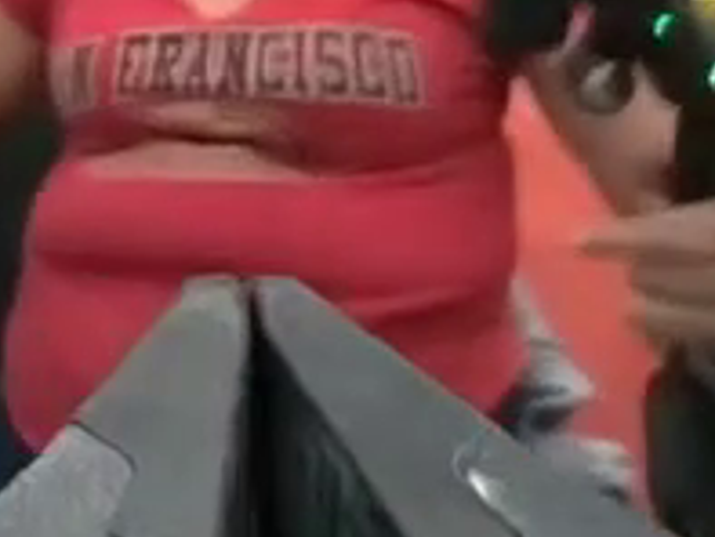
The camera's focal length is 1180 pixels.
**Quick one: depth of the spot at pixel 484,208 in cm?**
73.7 cm from the camera.

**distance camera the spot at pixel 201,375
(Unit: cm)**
8.4 cm, roughly.

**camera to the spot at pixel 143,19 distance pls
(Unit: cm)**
Somewhere near 71.2 cm.

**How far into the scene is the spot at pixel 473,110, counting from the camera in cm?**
The spot at pixel 473,110 sits about 71.3 cm away.

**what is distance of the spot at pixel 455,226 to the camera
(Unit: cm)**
Roughly 72.3 cm from the viewpoint.

